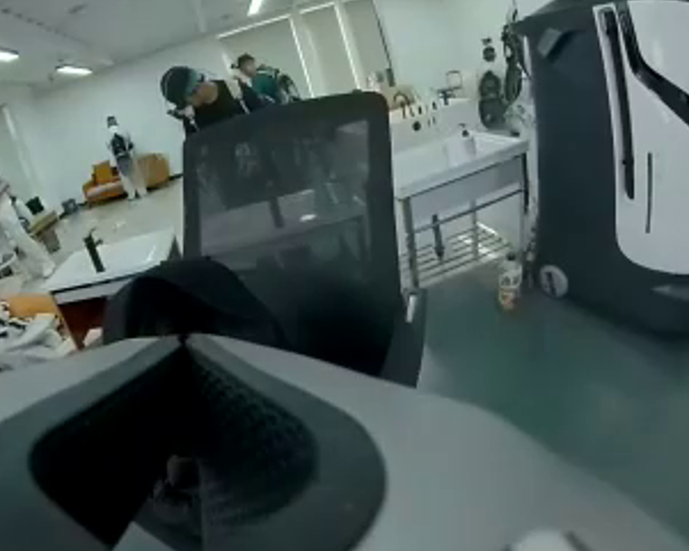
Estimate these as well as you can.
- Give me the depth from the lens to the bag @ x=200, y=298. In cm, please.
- Roughly 44.4 cm
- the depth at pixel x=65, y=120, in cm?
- Roughly 405.1 cm
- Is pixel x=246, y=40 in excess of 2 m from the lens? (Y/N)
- Y
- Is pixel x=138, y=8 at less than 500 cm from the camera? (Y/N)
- Y
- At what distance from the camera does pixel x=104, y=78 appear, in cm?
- Roughly 409.3 cm
